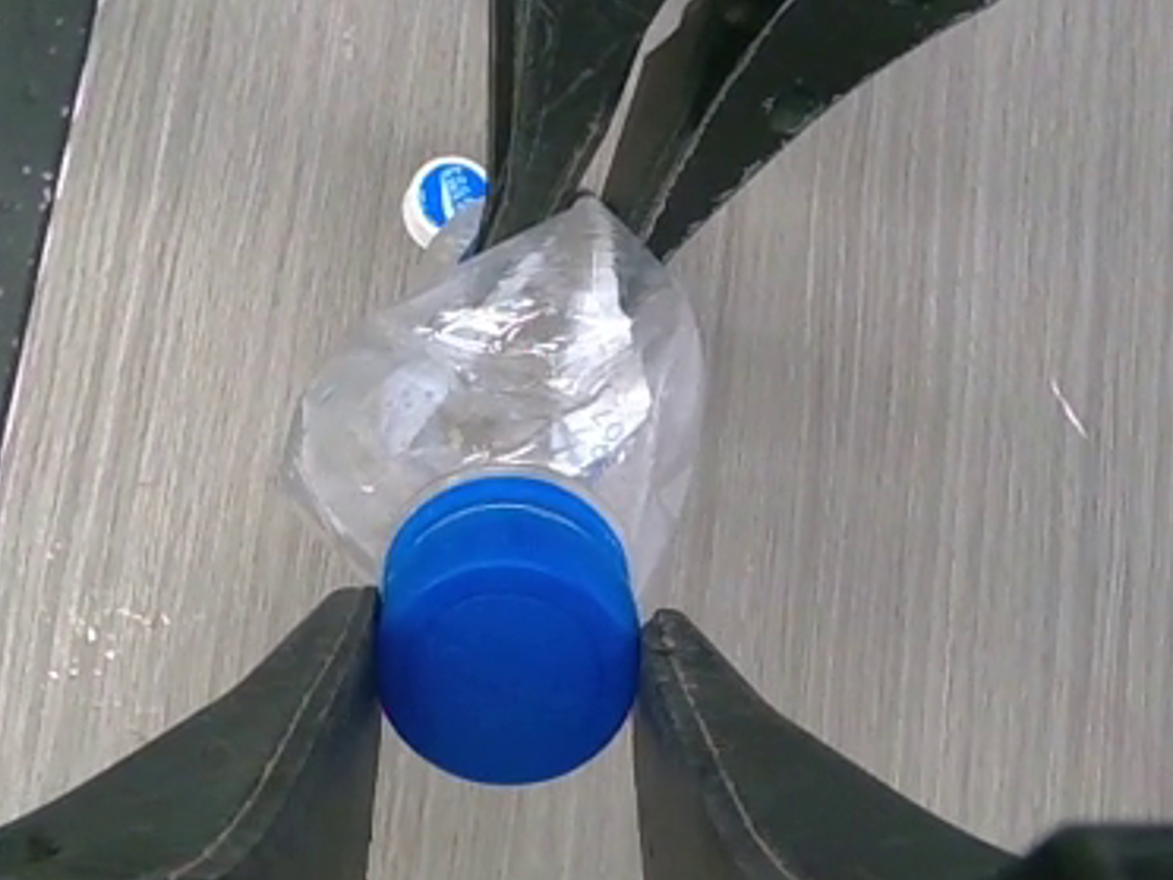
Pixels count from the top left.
(1) Find the distance between the blue cap located at (512, 635) and the camera. Measure in centimetres. Digits only.
Solution: 14
(2) In the real world, how wide is the blue cap located at (512, 635), in centimetres? Digits only.
Solution: 3
